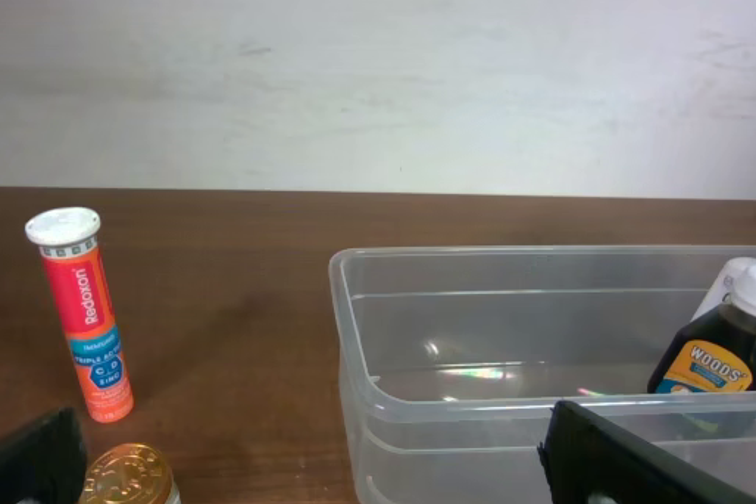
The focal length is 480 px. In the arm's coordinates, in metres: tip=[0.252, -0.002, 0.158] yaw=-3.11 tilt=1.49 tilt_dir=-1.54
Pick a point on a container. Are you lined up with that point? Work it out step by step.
Container: pixel (491, 331)
Going straight down, the gripper lands: below the picture
Offset right in the picture ≈ 0.129 m
Offset up in the picture ≈ 0.203 m
Picture right, in the arm's axes = (cos(yaw), sin(yaw)) = (cos(-3.11), sin(-3.11)) = (-1.000, -0.032)
Picture up, in the arm's axes = (-sin(yaw), cos(yaw)) = (0.032, -1.000)
Move = offset right × picture right + offset up × picture up = 0.129 × (-1.000, -0.032) + 0.203 × (0.032, -1.000) = (-0.123, -0.207) m
Target = tip + move = (0.252, -0.002) + (-0.123, -0.207) = (0.129, -0.209) m
Length of the move = √((-0.123)² + (-0.207)²) = 0.241 m
Lined up (within 0.02 m)? 0.241 ≥ 0.02, so no
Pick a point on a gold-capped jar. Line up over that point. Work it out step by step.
Gold-capped jar: pixel (130, 490)
Going straight down, the gripper lands: below the picture
Offset right in the picture ≈ -0.076 m
Offset up in the picture ≈ 0.062 m
Picture right, in the arm's axes = (cos(yaw), sin(yaw)) = (cos(-3.11), sin(-3.11)) = (-1.000, -0.032)
Picture up, in the arm's axes = (-sin(yaw), cos(yaw)) = (0.032, -1.000)
Move = offset right × picture right + offset up × picture up = -0.076 × (-1.000, -0.032) + 0.062 × (0.032, -1.000) = (0.078, -0.060) m
Target = tip + move = (0.252, -0.002) + (0.078, -0.060) = (0.330, -0.062) m
Length of the move = √(0.078² + (-0.060)²) = 0.098 m
Lined up before the move (within 0.02 m)? 0.098 ≥ 0.02, so no
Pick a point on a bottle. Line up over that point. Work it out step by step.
Bottle: pixel (724, 356)
Going straight down, the gripper lands: below the picture
Offset right in the picture ≈ 0.245 m
Offset up in the picture ≈ 0.147 m
Picture right, in the arm's axes = (cos(yaw), sin(yaw)) = (cos(-3.11), sin(-3.11)) = (-1.000, -0.032)
Picture up, in the arm's axes = (-sin(yaw), cos(yaw)) = (0.032, -1.000)
Move = offset right × picture right + offset up × picture up = 0.245 × (-1.000, -0.032) + 0.147 × (0.032, -1.000) = (-0.240, -0.155) m
Target = tip + move = (0.252, -0.002) + (-0.240, -0.155) = (0.012, -0.157) m
Length of the move = √((-0.240)² + (-0.155)²) = 0.286 m
Lined up before the move (within 0.02 m)? 0.286 ≥ 0.02, so no
